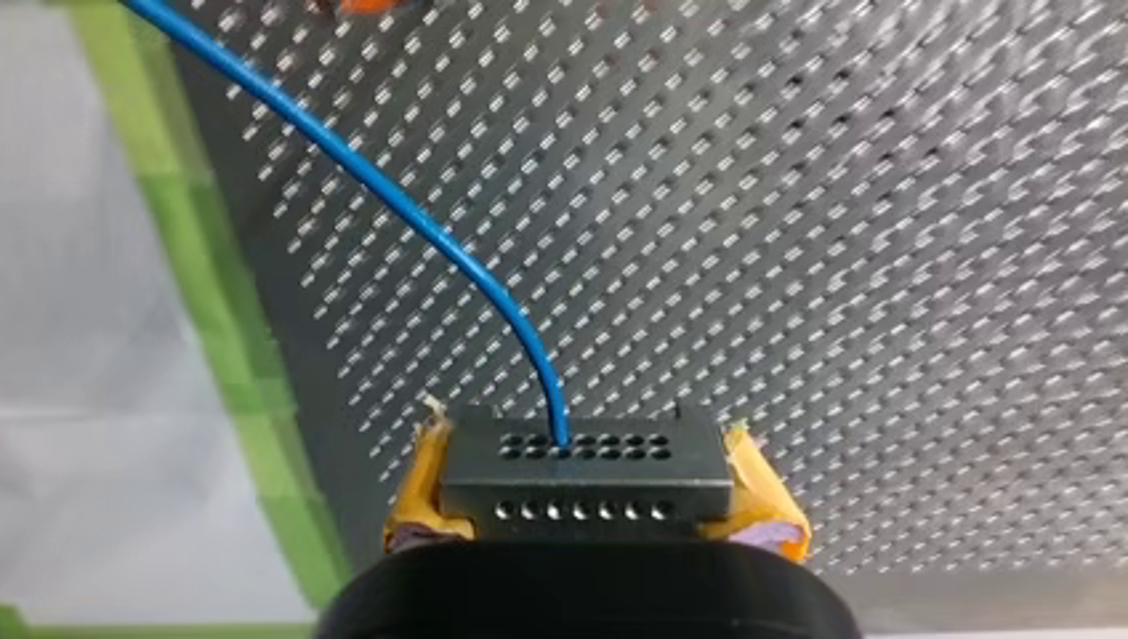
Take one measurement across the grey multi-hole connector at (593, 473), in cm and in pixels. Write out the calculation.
Real size ~ 4.1 cm
Opposite edges: (442, 473), (730, 473)
Apparent size = 730 - 442 = 288 px
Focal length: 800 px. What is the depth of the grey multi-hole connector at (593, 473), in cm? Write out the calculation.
Depth = focal length * real size / apparent size = 800 * 4.1 / 288 = 11.4 cm
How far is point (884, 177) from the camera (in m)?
0.369
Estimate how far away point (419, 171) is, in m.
0.386
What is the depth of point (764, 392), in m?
0.440
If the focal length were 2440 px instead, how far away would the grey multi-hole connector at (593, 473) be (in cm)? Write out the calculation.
Depth = focal length * real size / apparent size = 2440 * 4.1 / 288 = 34.7 cm
